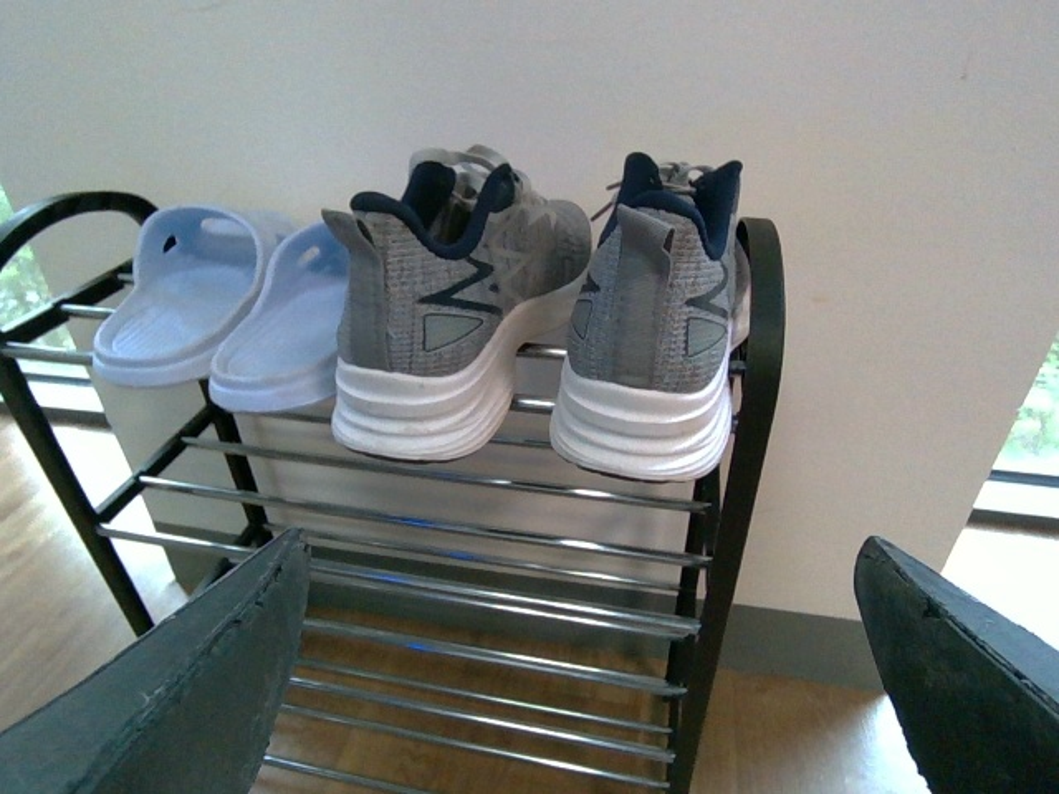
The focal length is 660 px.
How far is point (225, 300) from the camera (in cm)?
42.4
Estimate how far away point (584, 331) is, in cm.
29.0
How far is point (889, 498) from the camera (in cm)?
61.2
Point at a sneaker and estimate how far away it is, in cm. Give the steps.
Position in the image: (641, 412)
Edges: (572, 309), (732, 325)
Apparent size = √((732 - 572)² + (325 - 309)²) = 161 px
Real size ≈ 6.9 cm
Distance = focal length · real size / apparent size = 660 · 6.9 / 161 = 28.3 cm
